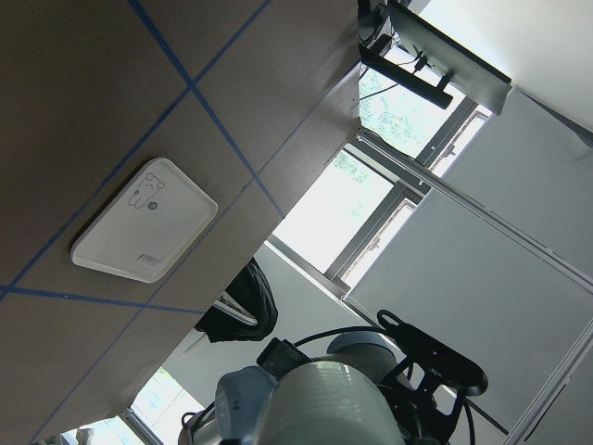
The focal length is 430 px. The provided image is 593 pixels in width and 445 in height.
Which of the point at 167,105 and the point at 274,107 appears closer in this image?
the point at 167,105

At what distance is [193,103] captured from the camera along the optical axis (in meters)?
0.682

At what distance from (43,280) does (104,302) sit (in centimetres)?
19.4

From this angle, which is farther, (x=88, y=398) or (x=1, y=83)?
(x=88, y=398)

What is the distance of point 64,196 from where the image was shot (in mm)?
591

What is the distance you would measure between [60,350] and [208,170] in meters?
0.452

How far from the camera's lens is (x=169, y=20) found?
1.785 feet

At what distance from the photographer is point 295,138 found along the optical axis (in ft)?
3.521

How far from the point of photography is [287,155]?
3.604 ft

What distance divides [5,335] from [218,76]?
0.529 m

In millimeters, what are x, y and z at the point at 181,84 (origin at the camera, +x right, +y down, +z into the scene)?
(-170, -206, 634)

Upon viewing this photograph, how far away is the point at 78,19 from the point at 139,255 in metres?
0.483

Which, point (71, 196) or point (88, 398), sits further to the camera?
point (88, 398)

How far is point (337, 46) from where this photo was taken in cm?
94.4

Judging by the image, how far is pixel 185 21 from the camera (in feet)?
1.855

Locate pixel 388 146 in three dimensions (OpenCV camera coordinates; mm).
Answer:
(298, -251, 1393)

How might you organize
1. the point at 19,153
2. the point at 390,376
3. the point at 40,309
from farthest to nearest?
the point at 40,309 → the point at 19,153 → the point at 390,376

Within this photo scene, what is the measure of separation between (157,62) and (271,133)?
406mm

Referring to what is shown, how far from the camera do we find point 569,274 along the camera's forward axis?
4.122 ft

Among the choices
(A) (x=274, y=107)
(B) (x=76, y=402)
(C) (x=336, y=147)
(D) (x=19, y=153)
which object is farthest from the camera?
(C) (x=336, y=147)

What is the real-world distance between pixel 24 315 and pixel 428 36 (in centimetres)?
96.0

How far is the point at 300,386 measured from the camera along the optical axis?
0.192m

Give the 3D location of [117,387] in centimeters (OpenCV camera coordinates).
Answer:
(-49.0, 44.7, 117.4)
